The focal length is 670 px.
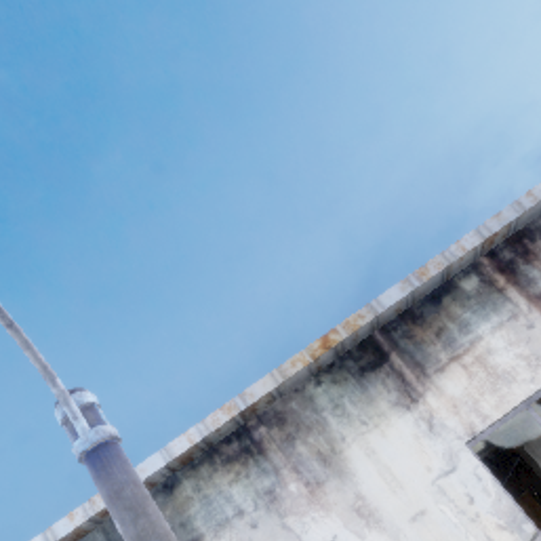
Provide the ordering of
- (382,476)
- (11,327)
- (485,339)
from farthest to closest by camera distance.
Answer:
(485,339), (382,476), (11,327)

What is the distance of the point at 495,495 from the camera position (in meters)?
7.54

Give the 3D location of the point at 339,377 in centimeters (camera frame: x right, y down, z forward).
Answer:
(91, 146, 866)

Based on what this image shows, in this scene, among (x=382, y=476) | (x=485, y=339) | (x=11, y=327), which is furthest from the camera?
(x=485, y=339)

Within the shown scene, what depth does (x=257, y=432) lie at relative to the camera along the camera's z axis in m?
8.52

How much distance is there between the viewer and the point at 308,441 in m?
8.33

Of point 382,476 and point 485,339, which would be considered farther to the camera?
point 485,339

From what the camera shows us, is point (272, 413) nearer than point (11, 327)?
No

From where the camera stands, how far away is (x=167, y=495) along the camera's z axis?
835cm

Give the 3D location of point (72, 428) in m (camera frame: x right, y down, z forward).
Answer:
(-1.23, 1.01, 4.13)

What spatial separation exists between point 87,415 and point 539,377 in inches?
236

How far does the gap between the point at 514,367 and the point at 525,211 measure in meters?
2.05

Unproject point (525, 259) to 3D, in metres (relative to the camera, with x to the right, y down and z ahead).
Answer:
(3.40, -0.07, 8.95)

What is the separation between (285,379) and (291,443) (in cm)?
83

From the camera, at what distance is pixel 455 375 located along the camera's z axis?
329 inches

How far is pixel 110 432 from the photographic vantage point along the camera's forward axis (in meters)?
4.10

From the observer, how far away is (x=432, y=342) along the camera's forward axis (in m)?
8.65

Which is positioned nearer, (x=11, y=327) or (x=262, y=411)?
(x=11, y=327)

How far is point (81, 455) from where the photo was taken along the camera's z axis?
402 cm

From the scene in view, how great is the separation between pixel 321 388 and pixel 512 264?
3.05m

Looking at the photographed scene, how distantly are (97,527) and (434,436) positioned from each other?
14.5ft

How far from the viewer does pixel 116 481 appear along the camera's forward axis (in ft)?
12.7

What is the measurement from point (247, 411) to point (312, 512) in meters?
1.49
